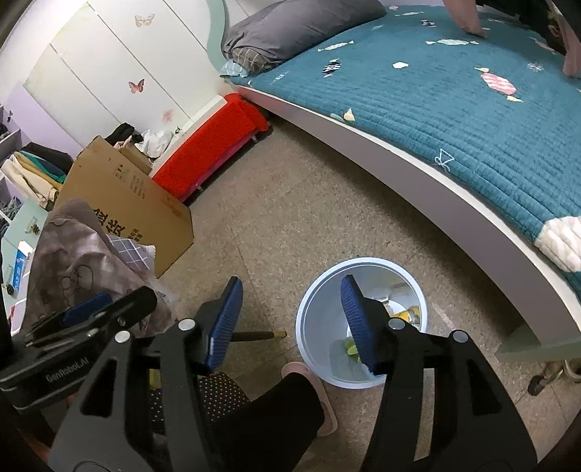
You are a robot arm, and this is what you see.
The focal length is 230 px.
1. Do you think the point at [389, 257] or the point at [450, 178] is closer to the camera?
The point at [450, 178].
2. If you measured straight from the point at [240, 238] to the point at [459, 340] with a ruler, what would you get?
Around 102.0 centimeters.
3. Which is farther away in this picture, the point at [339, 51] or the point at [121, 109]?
The point at [121, 109].
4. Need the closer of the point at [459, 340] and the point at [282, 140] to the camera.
The point at [459, 340].
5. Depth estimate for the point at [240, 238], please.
Around 103.8 centimeters.
